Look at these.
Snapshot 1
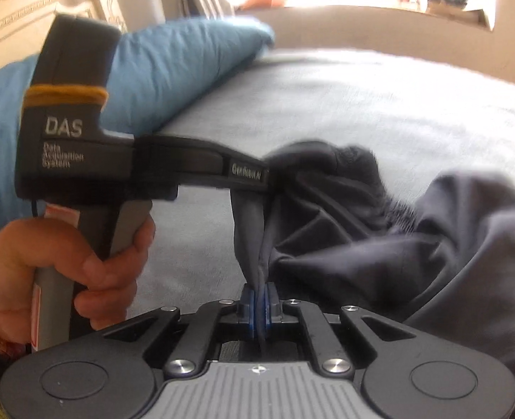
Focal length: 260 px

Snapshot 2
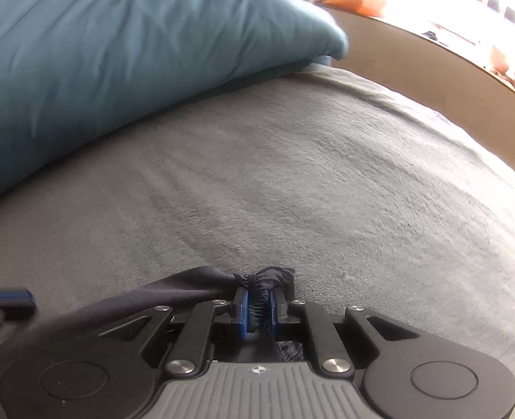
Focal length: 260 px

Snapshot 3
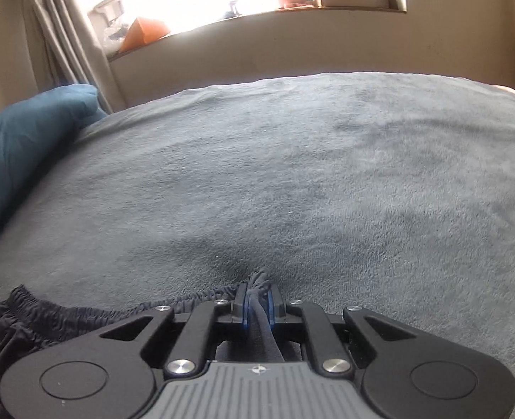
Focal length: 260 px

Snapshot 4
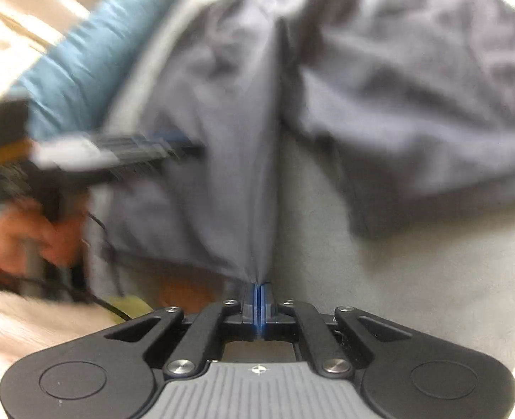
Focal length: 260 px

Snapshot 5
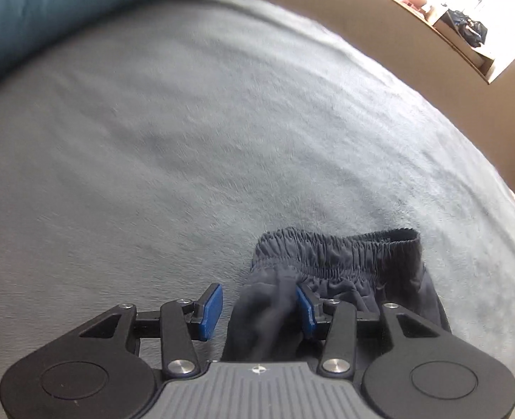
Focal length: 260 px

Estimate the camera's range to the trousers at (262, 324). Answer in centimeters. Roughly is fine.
13 cm
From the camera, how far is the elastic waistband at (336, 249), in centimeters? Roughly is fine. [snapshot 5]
17 cm
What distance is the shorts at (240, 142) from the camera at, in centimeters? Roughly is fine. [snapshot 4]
20 cm
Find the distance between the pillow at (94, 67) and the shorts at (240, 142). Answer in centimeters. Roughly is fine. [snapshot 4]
47 cm
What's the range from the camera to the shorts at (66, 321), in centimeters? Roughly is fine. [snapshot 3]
13 cm
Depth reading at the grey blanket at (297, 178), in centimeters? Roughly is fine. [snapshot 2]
23 cm
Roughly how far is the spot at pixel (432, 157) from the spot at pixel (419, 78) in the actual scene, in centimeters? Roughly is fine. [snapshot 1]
33 cm
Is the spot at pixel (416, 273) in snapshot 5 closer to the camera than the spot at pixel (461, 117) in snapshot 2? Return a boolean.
true
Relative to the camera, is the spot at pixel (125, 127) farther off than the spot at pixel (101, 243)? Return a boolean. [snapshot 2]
true
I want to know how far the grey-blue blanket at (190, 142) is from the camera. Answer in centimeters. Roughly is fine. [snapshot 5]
24 cm
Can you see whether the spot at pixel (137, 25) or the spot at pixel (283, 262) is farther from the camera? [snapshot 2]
the spot at pixel (137, 25)
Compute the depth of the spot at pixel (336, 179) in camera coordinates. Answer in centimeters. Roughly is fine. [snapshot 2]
23 cm
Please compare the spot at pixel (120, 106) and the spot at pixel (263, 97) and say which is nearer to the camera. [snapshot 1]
the spot at pixel (120, 106)
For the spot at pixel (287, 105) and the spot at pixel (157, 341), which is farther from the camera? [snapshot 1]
the spot at pixel (287, 105)
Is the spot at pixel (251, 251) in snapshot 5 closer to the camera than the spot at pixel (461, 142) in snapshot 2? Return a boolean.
true
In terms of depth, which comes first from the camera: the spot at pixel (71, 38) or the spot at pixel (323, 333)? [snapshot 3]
the spot at pixel (323, 333)
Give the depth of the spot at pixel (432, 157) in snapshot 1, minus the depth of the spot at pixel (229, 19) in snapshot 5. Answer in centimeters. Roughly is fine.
-14 cm
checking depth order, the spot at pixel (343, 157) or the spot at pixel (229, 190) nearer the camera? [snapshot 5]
the spot at pixel (229, 190)
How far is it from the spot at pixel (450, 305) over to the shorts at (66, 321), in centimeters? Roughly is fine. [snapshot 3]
24 cm
